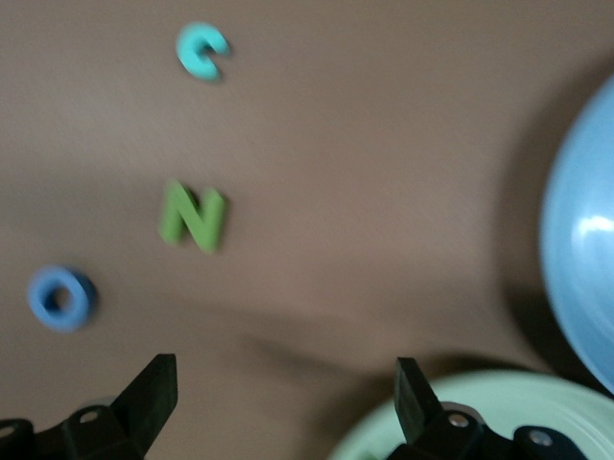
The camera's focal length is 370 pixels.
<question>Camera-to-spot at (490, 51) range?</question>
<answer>About 19.0 cm.</answer>
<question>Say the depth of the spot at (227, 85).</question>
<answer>About 19.8 cm.</answer>
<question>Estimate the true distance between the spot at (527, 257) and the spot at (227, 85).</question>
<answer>About 18.3 cm.</answer>
